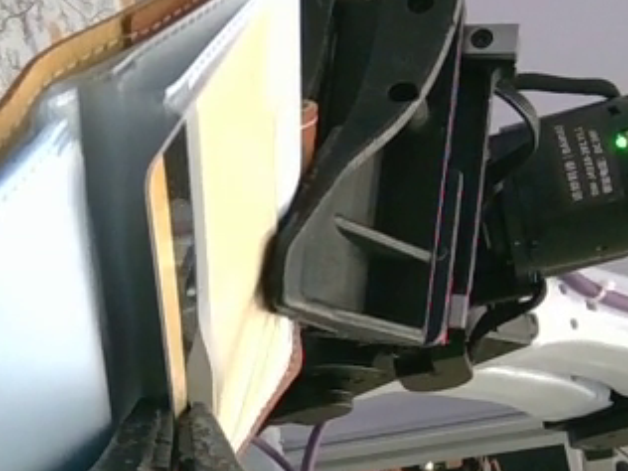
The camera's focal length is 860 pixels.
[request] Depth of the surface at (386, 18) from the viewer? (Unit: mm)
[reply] Around 243 millimetres.
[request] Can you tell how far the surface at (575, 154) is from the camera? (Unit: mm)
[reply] Around 318 millimetres.
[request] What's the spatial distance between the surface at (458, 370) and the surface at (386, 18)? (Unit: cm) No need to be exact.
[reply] Around 19 centimetres.
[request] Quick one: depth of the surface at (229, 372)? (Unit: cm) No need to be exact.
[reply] Around 16 centimetres.
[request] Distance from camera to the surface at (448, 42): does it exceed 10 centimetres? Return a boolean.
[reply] True
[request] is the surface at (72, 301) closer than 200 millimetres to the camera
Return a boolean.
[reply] True
